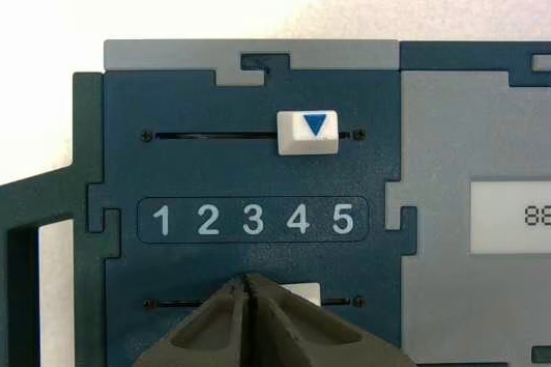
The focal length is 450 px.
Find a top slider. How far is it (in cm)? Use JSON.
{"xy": [308, 133], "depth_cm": 13.7}
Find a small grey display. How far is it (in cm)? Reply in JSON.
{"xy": [541, 218], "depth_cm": 15.4}
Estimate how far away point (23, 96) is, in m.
0.237
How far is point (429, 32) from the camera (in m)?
0.239
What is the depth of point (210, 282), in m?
0.151
